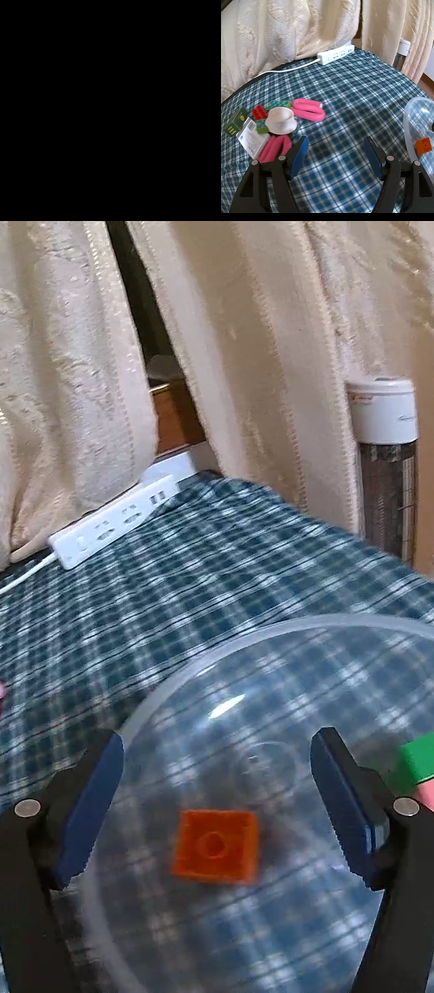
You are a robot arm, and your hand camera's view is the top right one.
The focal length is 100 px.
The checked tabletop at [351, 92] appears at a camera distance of 0.243 m.
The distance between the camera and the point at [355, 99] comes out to 0.225 m.
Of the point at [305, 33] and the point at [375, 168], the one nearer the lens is the point at [375, 168].
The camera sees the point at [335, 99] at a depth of 0.231 m.
